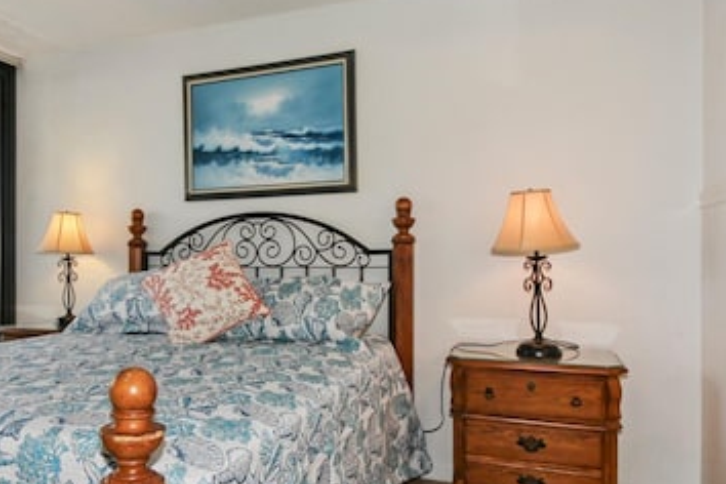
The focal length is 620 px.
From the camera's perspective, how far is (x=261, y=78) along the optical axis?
11.3 ft

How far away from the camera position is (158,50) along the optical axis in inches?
144

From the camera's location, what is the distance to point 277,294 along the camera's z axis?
9.52 ft

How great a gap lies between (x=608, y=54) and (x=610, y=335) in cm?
124

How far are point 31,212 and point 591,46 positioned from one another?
3.37m

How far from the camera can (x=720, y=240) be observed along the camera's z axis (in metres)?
2.56

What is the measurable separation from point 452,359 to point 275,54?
6.29 feet

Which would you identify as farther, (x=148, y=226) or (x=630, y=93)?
(x=148, y=226)

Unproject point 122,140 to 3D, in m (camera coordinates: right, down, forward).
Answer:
(-1.49, -0.63, 3.71)

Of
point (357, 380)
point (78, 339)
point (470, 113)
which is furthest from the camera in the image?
point (470, 113)

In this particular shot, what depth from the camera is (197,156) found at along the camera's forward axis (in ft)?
11.6

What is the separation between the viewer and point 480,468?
2.58 m

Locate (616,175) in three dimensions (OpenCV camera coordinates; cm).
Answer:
(108, -28, 299)

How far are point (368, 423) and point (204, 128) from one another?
2034mm

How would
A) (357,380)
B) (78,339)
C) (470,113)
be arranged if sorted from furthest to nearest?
(470,113) → (78,339) → (357,380)

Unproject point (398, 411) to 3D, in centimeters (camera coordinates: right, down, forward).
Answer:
(14, 74, 274)

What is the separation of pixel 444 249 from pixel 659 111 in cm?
106

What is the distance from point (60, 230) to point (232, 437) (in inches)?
104

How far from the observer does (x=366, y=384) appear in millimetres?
2327

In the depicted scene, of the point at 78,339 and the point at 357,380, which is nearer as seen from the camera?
the point at 357,380

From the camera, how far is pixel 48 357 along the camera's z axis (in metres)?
2.16

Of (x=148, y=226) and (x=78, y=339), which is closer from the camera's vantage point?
(x=78, y=339)

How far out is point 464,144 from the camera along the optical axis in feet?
10.4
